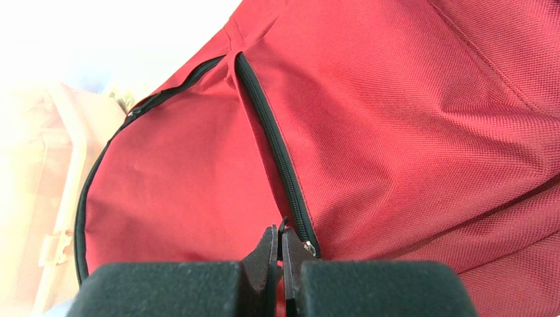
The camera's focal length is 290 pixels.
Euclidean distance the spot at column 144, row 129 to the spot at column 43, row 178 (centimetres) ... 23.1
the spot at column 144, row 129 depth (from camera) (centimetres) ... 29.7
the spot at column 43, row 178 distance from viewpoint (centimetres) ... 40.2
the spot at column 241, row 192 camera distance (centimetres) ... 27.0
viewer distance to the spot at column 525, row 195 (centimetres) ... 14.4
camera depth of the spot at column 545, row 156 (centimetres) ... 13.0
the spot at column 448, row 141/the spot at column 174, row 183 farther from lens ... spot at column 174, row 183
